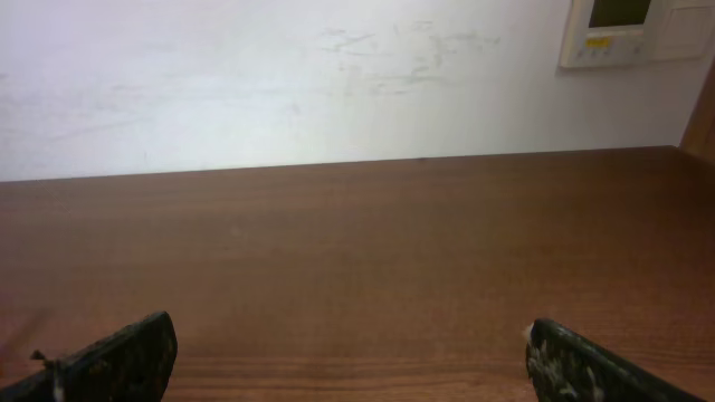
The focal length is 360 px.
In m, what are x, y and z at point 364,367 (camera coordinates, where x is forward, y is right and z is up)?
(0.280, 0.008, -0.130)

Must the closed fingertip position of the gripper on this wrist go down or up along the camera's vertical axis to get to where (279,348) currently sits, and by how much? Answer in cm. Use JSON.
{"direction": "down", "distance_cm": 8.8}

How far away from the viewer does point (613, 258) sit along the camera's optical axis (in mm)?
378

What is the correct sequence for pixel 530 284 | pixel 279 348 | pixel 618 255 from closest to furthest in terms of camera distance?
pixel 279 348, pixel 530 284, pixel 618 255

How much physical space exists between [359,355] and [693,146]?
2.241 ft

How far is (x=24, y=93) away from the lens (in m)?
0.561

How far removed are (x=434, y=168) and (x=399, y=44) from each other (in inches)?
7.87

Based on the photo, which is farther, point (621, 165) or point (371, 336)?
point (621, 165)

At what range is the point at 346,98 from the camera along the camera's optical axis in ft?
1.904

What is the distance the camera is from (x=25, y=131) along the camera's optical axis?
590 millimetres

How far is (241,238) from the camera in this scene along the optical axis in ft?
1.454

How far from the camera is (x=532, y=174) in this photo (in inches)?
22.07

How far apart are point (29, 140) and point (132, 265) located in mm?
388

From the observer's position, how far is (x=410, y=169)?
0.597m

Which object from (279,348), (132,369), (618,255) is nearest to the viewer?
(132,369)

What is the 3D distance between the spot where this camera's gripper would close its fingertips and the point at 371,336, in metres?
0.226

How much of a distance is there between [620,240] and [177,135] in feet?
2.116

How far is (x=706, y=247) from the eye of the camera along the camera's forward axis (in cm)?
38.7

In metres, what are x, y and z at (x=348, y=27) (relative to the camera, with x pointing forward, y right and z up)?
(0.530, -0.009, 0.254)

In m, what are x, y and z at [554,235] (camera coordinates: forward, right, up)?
(0.420, 0.233, -0.040)

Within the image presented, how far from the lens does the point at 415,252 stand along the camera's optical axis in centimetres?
40.3

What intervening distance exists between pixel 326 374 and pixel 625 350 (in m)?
0.235

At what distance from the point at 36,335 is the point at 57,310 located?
0.097 feet

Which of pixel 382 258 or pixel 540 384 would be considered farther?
pixel 382 258

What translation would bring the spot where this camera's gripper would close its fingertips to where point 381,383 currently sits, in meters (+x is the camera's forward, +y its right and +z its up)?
(0.173, 0.020, -0.101)

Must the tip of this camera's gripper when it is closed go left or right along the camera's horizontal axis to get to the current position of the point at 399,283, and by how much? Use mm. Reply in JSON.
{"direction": "right", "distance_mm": 45}

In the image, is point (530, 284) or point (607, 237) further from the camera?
point (607, 237)
